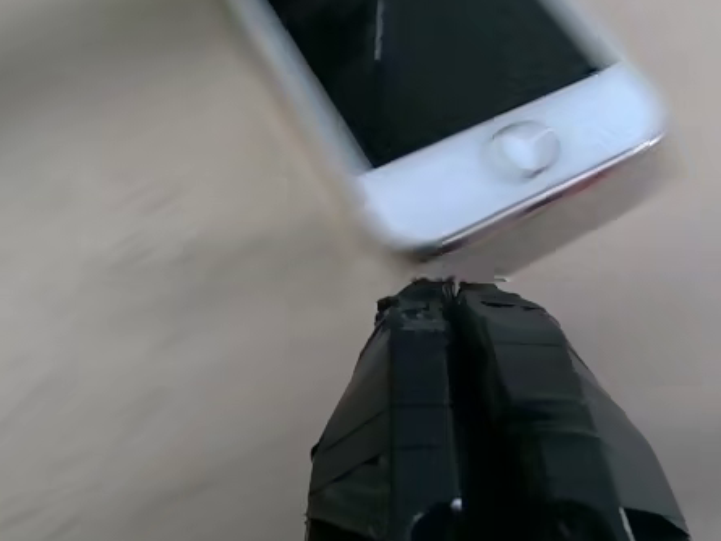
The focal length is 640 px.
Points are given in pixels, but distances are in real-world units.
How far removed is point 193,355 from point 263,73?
0.054 meters

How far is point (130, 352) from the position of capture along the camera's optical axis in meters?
0.104

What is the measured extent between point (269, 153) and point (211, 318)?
0.032 meters

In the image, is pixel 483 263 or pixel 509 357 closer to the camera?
pixel 509 357

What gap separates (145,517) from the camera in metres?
0.093

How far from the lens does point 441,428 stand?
2.45 inches

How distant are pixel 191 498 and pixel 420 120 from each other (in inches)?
2.78

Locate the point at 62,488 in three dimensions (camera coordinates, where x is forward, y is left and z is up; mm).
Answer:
(95, 44, -32)

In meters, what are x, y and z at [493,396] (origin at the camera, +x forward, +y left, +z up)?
(0.067, -0.014, -0.013)

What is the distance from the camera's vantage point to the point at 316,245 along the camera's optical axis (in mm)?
111

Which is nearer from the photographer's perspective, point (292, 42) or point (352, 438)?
point (352, 438)

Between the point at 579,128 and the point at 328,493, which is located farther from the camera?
the point at 579,128

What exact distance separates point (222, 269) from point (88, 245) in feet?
0.077

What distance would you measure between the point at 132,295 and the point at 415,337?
5.5 centimetres

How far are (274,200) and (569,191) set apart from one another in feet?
0.171

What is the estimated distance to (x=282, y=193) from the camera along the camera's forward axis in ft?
0.375

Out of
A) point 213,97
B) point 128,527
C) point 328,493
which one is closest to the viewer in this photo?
point 328,493

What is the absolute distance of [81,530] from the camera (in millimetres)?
93

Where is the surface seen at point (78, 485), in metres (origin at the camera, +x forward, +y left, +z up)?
(0.095, 0.041, -0.032)

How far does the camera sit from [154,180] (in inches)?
4.51

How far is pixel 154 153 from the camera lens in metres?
0.116

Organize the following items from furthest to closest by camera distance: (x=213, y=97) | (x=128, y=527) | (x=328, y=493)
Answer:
(x=213, y=97)
(x=128, y=527)
(x=328, y=493)

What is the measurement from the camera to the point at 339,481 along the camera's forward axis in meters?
0.061
